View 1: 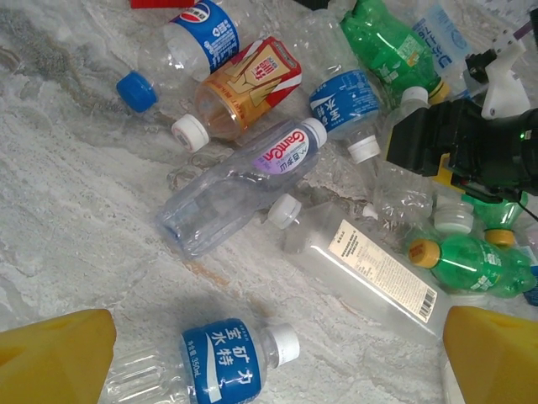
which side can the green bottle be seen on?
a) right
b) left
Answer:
a
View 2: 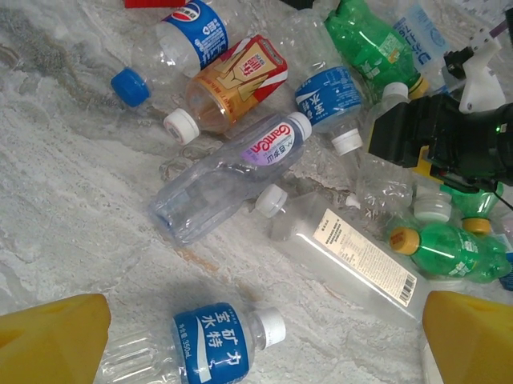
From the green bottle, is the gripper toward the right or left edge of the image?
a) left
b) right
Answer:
a
